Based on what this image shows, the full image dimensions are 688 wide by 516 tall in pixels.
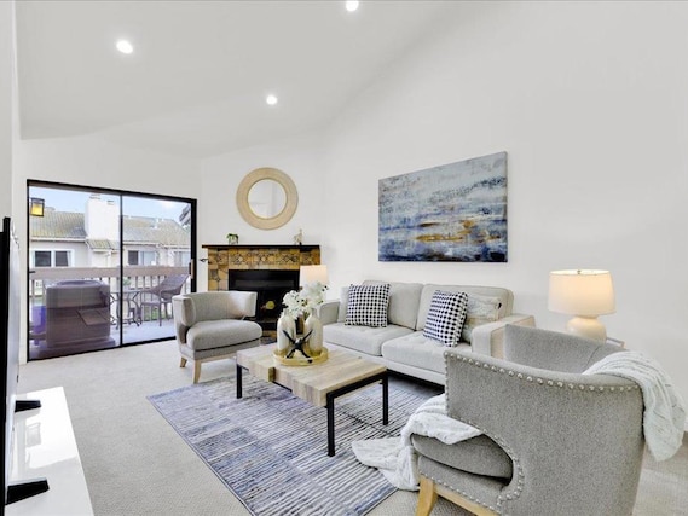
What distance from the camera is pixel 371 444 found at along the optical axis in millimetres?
2122

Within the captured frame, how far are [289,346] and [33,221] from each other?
3.61m

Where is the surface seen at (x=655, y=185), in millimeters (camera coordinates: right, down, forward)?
(2212, -514, 2466)

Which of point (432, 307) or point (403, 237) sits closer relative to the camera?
point (432, 307)

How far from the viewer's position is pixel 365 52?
3.79 metres

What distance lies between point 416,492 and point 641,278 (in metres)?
2.23

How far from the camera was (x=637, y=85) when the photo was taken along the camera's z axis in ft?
8.29

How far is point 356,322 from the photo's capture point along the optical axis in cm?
361

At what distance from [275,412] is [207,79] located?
328 cm

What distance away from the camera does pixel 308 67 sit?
3.75 metres

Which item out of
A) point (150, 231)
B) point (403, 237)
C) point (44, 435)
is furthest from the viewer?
point (150, 231)

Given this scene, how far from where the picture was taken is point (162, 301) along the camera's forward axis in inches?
193

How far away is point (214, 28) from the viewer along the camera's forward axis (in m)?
2.94

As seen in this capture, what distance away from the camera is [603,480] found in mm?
1059

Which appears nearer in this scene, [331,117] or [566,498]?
[566,498]

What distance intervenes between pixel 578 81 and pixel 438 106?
1.28 m

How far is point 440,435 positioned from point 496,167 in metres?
2.64

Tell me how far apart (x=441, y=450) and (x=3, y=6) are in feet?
9.22

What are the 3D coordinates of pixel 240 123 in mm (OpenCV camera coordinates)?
(-1370, -1761, 4430)

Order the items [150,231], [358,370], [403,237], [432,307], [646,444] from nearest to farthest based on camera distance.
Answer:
[646,444] < [358,370] < [432,307] < [403,237] < [150,231]

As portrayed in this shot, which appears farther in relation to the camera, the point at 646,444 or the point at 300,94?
the point at 300,94

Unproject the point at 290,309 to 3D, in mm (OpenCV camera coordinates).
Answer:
(-404, 393, 2557)

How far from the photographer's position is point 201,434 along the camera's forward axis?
88.8 inches
